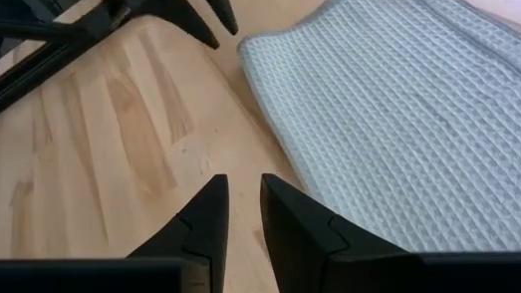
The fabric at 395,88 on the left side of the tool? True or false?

False

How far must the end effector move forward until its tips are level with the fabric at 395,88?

176 mm

